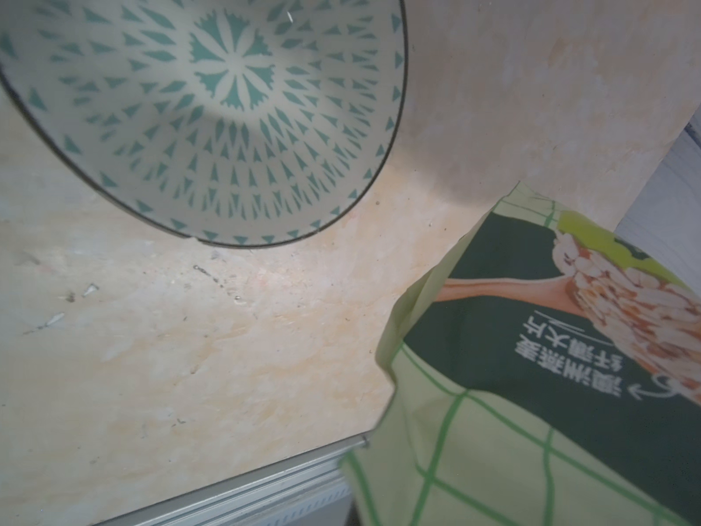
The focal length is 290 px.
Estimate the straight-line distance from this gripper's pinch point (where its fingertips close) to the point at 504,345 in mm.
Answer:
49

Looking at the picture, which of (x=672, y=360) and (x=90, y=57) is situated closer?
(x=672, y=360)

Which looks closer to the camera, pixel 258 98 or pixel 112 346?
pixel 258 98

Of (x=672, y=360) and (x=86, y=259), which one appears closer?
(x=672, y=360)

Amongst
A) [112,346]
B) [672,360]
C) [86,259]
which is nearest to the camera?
[672,360]

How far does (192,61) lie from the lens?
0.424 ft

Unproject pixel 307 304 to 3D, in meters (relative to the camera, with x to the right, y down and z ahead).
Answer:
(-0.032, 0.031, 0.232)

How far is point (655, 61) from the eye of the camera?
0.880ft

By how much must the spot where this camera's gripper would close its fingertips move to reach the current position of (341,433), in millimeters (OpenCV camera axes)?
(-21, 141, 263)

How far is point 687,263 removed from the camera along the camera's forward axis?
1.318 feet

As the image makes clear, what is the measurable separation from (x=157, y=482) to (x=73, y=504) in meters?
0.049

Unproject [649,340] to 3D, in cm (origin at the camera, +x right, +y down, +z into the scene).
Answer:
(9.0, 2.2, 7.8)

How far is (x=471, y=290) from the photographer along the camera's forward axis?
3.60 inches

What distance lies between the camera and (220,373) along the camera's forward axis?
22.8 cm

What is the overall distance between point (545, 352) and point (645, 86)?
0.379 meters

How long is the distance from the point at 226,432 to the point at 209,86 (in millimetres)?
250

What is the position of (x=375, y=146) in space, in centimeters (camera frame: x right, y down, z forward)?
(1.2, -4.9, 13.4)

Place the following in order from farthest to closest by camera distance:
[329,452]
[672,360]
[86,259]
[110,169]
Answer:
[329,452]
[86,259]
[110,169]
[672,360]

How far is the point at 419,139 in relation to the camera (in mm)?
202

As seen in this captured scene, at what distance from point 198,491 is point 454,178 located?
1.169ft

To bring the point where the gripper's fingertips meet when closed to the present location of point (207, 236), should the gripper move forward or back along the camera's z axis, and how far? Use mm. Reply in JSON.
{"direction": "forward", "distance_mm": 26}

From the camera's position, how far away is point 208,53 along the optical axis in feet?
0.428

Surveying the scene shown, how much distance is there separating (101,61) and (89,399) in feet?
0.600

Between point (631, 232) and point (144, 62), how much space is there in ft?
2.120

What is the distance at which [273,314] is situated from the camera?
8.75 inches

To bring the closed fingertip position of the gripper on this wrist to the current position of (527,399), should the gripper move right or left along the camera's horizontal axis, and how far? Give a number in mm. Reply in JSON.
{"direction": "right", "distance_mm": 33}

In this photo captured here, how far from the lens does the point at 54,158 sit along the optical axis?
0.136 m
